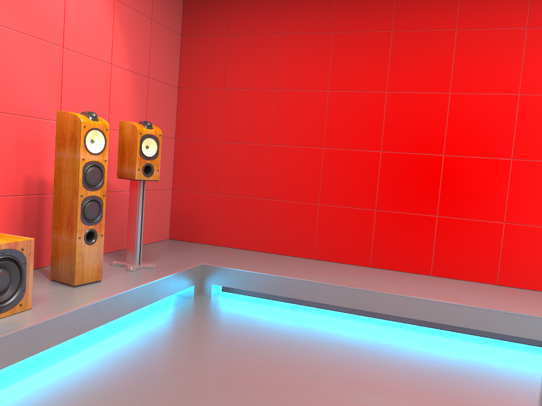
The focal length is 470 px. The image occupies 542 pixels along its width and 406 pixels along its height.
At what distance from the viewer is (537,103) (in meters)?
3.57

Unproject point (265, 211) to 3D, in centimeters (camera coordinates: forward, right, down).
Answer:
(435, -5, 8)

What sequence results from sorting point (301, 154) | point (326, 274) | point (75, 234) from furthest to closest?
point (301, 154)
point (326, 274)
point (75, 234)

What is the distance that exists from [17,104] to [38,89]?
0.19 meters

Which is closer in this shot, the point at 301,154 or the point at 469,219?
the point at 469,219

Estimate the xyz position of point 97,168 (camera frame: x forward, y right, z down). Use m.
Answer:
(2.84, -1.05, -0.21)

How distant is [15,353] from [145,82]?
2.65 m

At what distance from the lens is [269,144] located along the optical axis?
14.1 feet

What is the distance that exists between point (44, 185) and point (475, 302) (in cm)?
299

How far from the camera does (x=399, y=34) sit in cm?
388

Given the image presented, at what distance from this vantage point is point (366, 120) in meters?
4.00

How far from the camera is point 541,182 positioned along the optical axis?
141 inches

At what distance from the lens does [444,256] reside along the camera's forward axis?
3.84 m

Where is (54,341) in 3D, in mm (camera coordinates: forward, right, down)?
(2289, -1057, 678)

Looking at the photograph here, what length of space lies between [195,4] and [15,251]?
314cm

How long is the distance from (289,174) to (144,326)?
1934mm

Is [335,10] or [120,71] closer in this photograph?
[120,71]

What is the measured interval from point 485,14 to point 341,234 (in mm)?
2097

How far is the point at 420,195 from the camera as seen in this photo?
12.7ft

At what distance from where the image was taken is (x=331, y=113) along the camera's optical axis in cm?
410

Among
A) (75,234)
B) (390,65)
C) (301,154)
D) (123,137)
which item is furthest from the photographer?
(301,154)

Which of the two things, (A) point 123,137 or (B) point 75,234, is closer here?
(B) point 75,234

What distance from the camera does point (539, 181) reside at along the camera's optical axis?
3.59m
